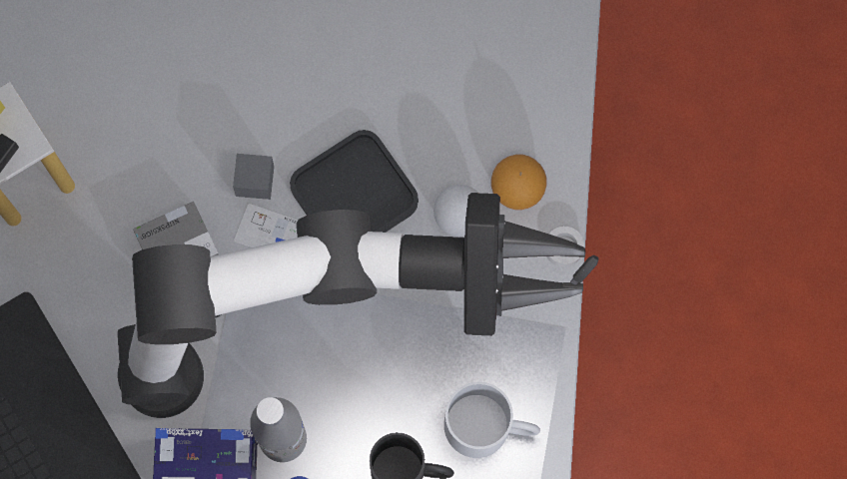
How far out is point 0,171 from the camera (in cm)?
217.8

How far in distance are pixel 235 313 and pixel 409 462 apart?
0.955 ft

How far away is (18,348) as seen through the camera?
2.30 meters

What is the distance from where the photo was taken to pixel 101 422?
7.462 ft

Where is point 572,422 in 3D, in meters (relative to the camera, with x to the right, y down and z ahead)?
(0.187, 0.230, 2.294)

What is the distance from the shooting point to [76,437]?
2270mm

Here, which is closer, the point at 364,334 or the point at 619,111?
the point at 364,334

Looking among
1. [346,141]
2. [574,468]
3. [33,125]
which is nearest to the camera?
[33,125]

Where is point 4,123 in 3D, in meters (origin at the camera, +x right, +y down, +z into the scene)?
(-0.504, -0.140, 2.200)

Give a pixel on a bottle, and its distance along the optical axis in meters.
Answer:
(278,429), 2.103 meters

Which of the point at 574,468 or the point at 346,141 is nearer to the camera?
the point at 346,141

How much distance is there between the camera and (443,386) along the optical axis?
230.1 cm

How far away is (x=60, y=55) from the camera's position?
2403 millimetres

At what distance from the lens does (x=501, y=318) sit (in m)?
2.32

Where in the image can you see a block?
(253, 176)

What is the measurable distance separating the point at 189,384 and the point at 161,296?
46.0cm

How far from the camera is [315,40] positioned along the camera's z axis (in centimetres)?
241.2

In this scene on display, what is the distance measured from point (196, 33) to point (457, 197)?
42.4 centimetres

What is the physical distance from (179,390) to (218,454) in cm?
9.3
